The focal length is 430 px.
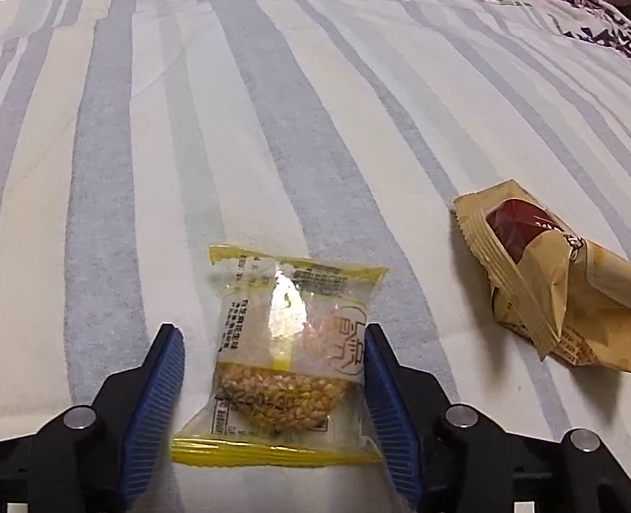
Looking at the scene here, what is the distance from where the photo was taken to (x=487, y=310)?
15.0 cm

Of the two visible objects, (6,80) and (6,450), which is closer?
(6,450)

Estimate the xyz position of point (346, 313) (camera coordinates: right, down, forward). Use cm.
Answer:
(0.9, 1.6, 12.2)

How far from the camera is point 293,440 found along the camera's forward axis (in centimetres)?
11.3

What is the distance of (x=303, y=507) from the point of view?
0.11m

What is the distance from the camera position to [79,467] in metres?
0.06

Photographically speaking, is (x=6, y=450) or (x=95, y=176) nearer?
(x=6, y=450)

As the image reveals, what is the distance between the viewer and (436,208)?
0.570 ft

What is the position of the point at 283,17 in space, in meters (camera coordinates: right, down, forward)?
(-0.018, -0.160, 0.258)

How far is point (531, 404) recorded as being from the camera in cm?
13.4

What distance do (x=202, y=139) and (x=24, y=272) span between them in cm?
9.2

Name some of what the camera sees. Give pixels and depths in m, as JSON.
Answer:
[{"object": "crumpled tan snack bag", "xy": [565, 294], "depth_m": 0.108}]

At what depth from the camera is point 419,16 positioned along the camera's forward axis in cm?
30.9

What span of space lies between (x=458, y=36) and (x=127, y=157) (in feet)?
0.86

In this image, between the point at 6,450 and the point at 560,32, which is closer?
the point at 6,450

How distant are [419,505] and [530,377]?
9.2 centimetres

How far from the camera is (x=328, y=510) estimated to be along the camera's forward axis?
10.8 cm

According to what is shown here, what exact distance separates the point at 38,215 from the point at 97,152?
0.129ft
